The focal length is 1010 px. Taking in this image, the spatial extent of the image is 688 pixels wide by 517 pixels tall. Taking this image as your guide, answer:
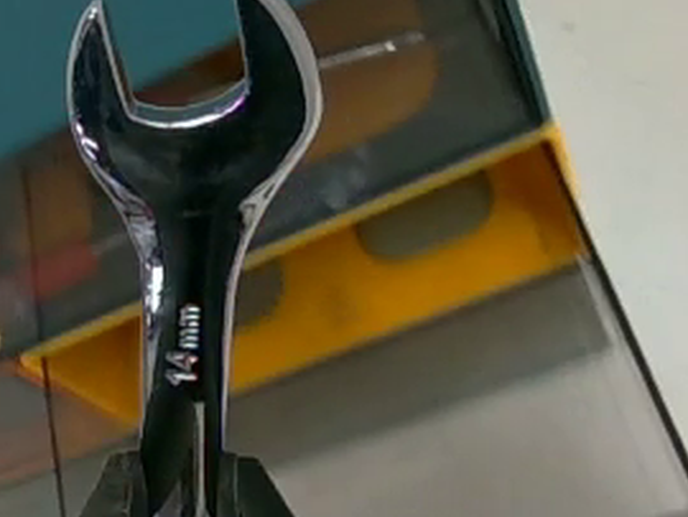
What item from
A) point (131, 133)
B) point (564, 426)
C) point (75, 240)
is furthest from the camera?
point (564, 426)

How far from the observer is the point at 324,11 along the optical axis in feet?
0.66

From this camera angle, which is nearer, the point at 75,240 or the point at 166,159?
the point at 166,159

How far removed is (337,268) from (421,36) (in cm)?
13.5

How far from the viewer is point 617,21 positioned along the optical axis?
452 millimetres

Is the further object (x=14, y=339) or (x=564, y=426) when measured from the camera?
(x=564, y=426)

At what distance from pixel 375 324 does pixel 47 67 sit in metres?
0.15

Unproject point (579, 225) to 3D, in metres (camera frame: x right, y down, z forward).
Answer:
(0.068, -0.009, 0.312)

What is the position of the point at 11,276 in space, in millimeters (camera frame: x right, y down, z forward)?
(-84, 4, 246)

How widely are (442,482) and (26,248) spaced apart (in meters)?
0.21

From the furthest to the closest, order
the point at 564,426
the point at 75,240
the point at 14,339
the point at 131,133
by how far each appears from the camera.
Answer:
1. the point at 564,426
2. the point at 14,339
3. the point at 75,240
4. the point at 131,133

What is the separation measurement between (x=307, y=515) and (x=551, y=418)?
0.10 meters

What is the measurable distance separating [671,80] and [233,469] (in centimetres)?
34.7

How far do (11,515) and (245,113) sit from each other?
30.1cm

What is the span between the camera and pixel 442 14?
0.692ft

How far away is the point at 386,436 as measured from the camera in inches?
15.79

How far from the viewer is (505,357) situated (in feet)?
1.26

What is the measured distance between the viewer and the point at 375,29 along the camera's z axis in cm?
20.9

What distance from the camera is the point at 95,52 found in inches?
4.77

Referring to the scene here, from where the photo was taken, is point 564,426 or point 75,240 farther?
point 564,426

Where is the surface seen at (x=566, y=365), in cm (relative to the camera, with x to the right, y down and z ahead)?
(8.2, 4.1, 38.9)

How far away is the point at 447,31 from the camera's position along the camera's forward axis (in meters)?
0.22

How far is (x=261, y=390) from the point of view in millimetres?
353
